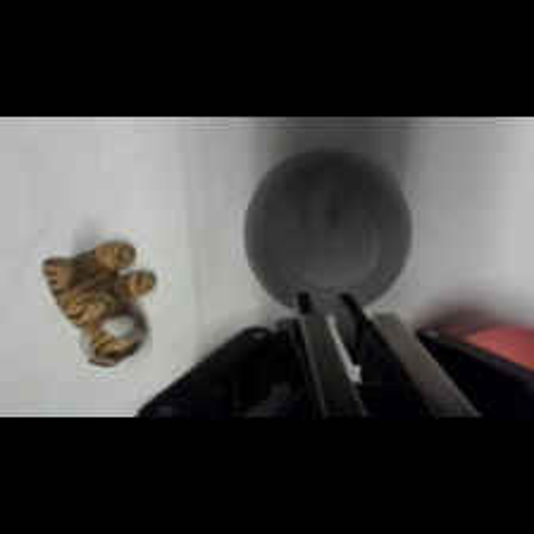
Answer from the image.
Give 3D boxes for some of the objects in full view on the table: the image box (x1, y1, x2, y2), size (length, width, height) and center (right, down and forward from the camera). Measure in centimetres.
gray bowl: [246, 150, 412, 315], [14.9, 14.6, 6.5], [5.7, -3.2, 27.9] cm
tiger plush toy: [43, 243, 155, 367], [12.2, 7.8, 7.5], [-17.3, 4.0, 31.0] cm

